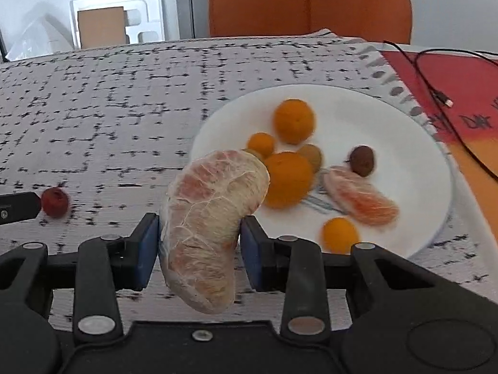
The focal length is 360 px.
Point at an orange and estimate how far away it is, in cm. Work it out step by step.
Pixel: (294, 117)
Endpoints: (278, 106), (309, 136)
Apparent size = √((309 − 278)² + (136 − 106)²) = 43 px
Physical size ≈ 3.8 cm
Depth = focal length × physical size ÷ apparent size = 360 × 3.8 ÷ 43 = 31.8 cm
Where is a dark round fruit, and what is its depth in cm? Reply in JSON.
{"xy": [360, 158], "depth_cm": 26.8}
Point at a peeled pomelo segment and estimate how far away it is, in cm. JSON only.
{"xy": [355, 195], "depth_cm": 23.9}
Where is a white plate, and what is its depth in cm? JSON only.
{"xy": [413, 173], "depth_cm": 25.4}
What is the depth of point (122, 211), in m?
0.274
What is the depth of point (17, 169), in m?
0.315
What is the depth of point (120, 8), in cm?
162.1
